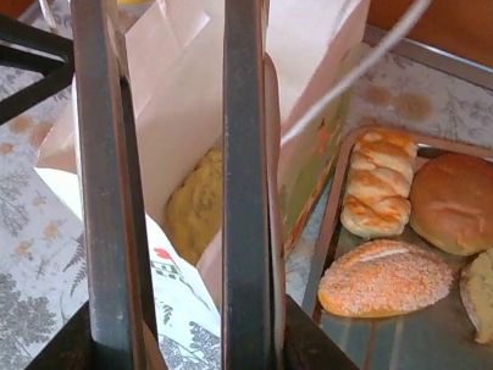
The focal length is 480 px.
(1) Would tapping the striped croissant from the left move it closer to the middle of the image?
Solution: No
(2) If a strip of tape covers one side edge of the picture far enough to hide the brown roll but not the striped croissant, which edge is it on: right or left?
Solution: Right
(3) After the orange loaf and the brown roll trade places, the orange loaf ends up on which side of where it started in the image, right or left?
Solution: Right
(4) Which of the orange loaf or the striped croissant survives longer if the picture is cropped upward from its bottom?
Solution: The striped croissant
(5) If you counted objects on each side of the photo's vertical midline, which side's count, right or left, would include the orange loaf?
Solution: Right
